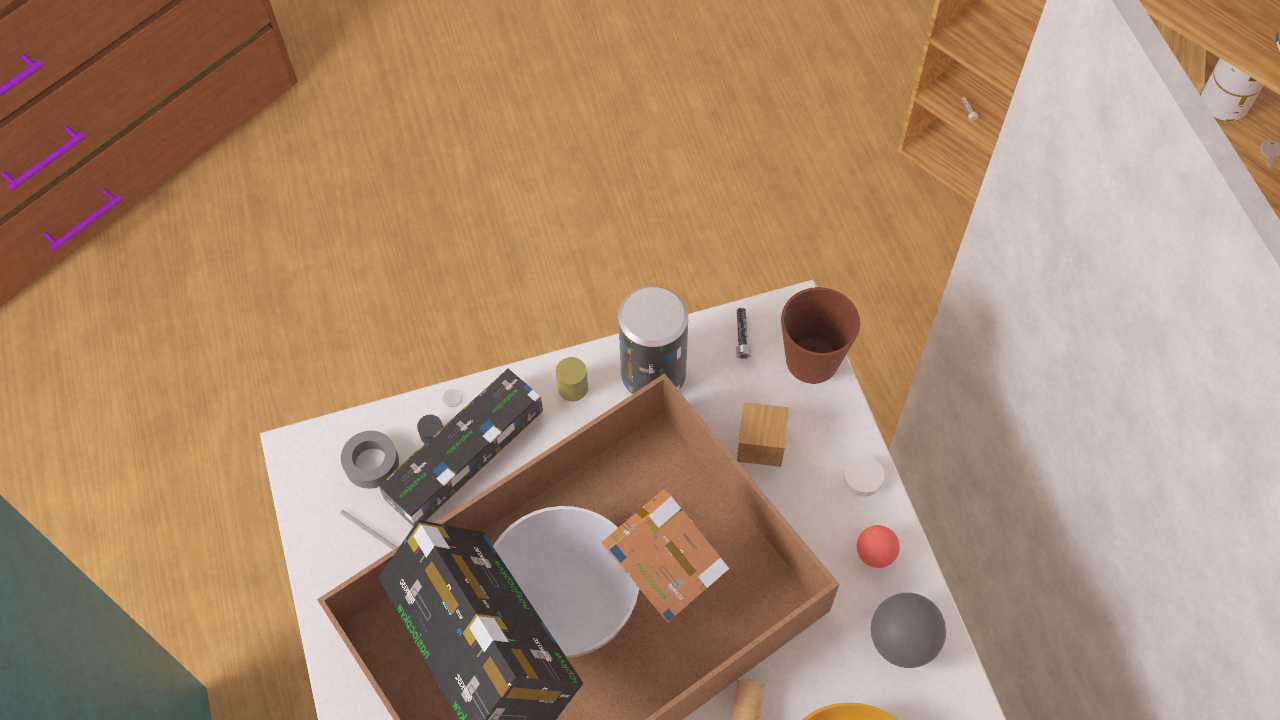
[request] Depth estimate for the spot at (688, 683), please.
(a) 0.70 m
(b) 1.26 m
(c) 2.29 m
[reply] (b) 1.26 m
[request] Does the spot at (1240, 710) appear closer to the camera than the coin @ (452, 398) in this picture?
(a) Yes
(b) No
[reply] (a) Yes
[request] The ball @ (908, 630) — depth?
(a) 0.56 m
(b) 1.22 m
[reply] (b) 1.22 m
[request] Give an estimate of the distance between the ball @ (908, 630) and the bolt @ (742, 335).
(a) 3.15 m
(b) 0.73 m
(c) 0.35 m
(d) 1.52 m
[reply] (c) 0.35 m
